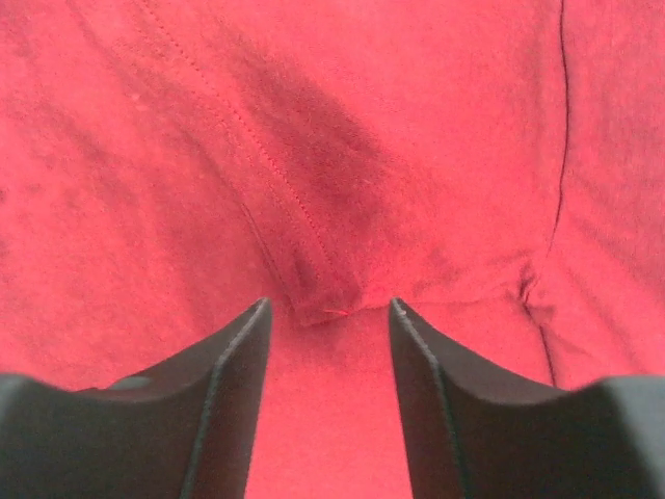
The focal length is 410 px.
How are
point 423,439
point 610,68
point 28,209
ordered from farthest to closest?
1. point 28,209
2. point 610,68
3. point 423,439

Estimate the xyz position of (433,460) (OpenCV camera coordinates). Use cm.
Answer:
(2.0, 4.1, 8.1)

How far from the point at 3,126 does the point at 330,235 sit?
15.1cm

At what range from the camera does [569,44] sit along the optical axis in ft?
0.530

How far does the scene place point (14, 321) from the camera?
19.5 cm

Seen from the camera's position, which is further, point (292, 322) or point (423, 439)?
point (292, 322)

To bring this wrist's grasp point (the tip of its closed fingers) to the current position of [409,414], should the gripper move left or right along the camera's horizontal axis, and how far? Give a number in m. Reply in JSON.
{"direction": "right", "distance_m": 0.021}

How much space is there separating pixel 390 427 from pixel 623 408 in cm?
18.2

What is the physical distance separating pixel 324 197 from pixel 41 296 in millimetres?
143

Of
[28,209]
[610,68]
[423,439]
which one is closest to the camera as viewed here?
[423,439]

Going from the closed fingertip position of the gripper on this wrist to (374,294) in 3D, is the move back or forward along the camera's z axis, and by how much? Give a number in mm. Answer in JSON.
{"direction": "forward", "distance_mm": 37}

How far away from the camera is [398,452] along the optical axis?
0.665 ft

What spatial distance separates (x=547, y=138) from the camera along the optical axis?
16.8cm

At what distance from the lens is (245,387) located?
0.104 meters

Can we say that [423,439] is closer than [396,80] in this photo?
Yes

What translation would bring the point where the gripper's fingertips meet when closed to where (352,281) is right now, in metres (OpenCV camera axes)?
(0.010, -0.007, 0.035)

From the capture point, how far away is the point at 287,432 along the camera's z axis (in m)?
0.202

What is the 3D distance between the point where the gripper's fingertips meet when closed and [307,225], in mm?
45

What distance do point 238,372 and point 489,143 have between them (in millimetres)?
137

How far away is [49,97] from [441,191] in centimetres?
17.3

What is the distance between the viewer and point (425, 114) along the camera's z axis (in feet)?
0.556

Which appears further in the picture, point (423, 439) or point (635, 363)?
point (635, 363)

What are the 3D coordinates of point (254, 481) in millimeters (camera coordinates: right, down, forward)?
(-41, 117, 208)

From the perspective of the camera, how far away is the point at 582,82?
0.164 m

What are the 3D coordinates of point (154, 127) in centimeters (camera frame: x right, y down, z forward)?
(-7.7, -5.4, 17.4)

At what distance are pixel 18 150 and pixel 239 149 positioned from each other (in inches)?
3.90

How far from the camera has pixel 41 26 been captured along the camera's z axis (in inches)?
6.60
